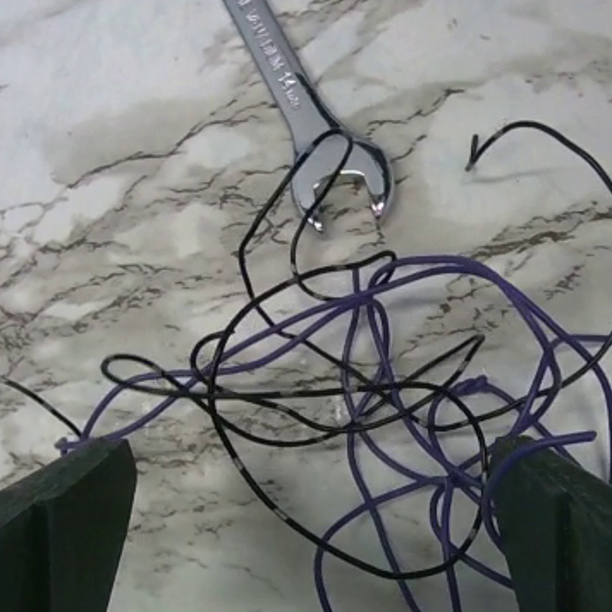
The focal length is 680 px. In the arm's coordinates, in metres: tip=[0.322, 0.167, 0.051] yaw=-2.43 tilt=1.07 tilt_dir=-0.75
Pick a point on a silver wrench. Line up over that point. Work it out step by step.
Silver wrench: at (308, 119)
Where the gripper would land: (342, 461)
Error right in the picture ≈ -0.008 m
Error up in the picture ≈ 0.098 m
Picture right, in the arm's axes = (cos(yaw), sin(yaw)) = (cos(-2.43), sin(-2.43)) = (-0.757, -0.653)
Picture up, in the arm's axes = (-sin(yaw), cos(yaw)) = (0.653, -0.757)
Move = error right · picture right + error up · picture up = -0.008 · (-0.757, -0.653) + 0.098 · (0.653, -0.757) = (0.070, -0.069) m
New position = tip + move = (0.322, 0.167) + (0.070, -0.069) = (0.392, 0.098) m
Distance to move = √(0.070² + (-0.069)²) = 0.098 m
Lined up before moving (within 0.02 m)? 0.098 ≥ 0.02, so no
